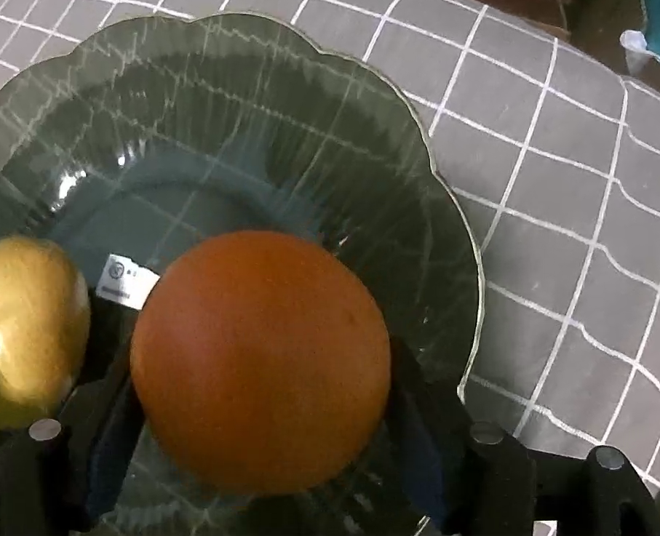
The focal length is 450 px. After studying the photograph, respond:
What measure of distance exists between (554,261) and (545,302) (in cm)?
1.7

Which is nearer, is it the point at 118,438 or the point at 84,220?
the point at 118,438

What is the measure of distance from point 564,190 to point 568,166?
12mm

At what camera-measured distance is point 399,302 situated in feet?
0.451

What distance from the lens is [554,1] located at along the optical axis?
47.0 centimetres

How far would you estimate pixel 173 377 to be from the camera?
77 millimetres

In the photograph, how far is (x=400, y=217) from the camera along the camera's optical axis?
0.471 feet

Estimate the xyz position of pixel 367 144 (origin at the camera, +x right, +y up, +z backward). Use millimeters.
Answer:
(13, 43, -152)

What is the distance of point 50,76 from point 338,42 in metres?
0.138

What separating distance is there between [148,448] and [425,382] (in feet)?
0.393

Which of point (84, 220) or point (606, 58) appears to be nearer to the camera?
point (84, 220)

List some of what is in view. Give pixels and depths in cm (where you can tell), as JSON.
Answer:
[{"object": "dark green scalloped glass dish", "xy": [209, 89]}, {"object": "yellow fruit", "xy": [12, 329], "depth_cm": 11.9}, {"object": "orange", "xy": [261, 359], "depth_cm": 7.6}]

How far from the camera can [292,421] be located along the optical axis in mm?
77

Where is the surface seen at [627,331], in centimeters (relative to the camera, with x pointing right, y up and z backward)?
(11.6, -2.6, -14.4)

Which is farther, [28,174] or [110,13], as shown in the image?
[110,13]

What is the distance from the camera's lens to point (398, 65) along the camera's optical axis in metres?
0.186

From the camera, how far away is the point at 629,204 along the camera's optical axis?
6.18 inches

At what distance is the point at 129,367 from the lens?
92 millimetres
